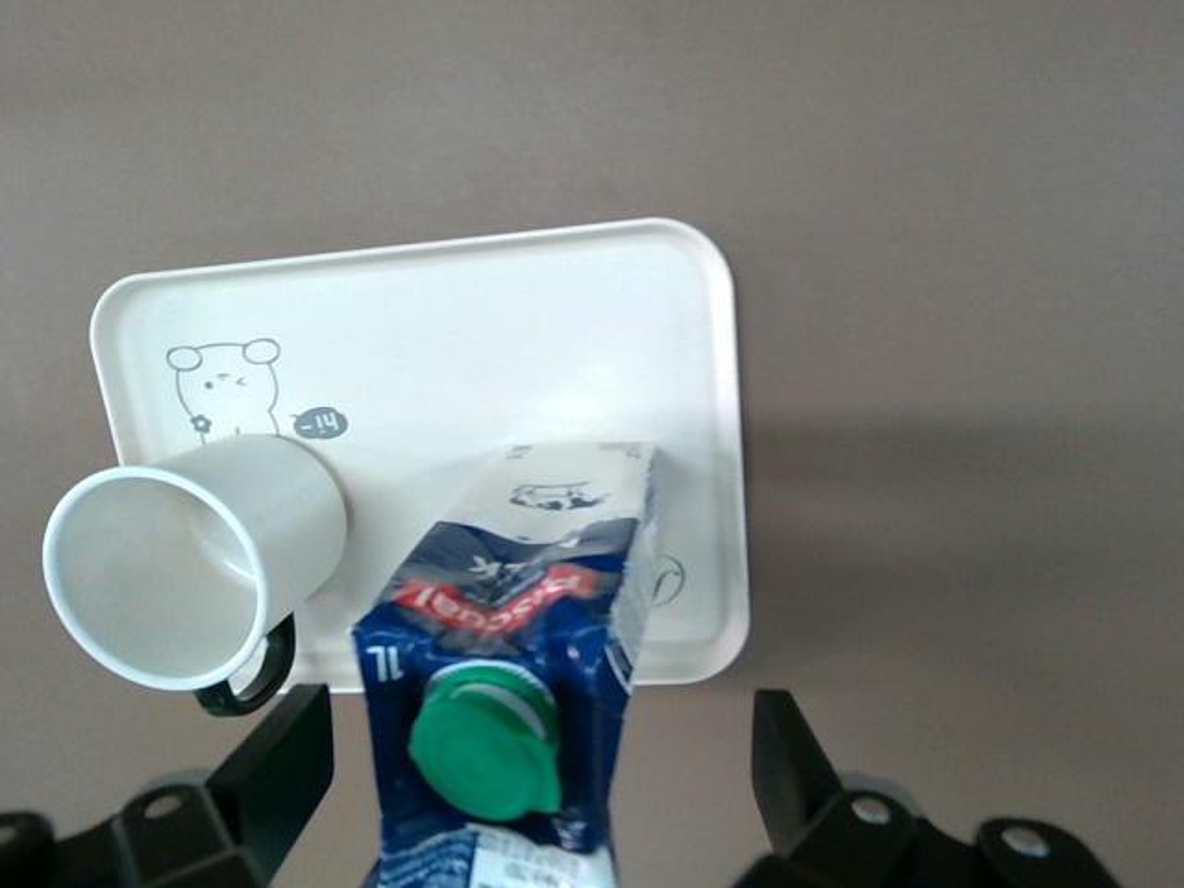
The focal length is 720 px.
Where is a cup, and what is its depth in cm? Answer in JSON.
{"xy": [182, 559], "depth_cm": 34.6}
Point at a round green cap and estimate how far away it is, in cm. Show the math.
Position in the image: (487, 726)
Opposite edges: (481, 661), (486, 818)
Size in pixels = sqrt((486 - 481)^2 + (818 - 661)^2) = 157 px
Physical size: about 3.4 cm
Depth = focal length * physical size / size in pixels = 720 * 3.4 / 157 = 15.6 cm
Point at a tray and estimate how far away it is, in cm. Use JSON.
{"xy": [420, 359], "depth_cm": 34.1}
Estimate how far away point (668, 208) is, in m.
0.316
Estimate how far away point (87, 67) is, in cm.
32.9
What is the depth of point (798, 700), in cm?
36.1
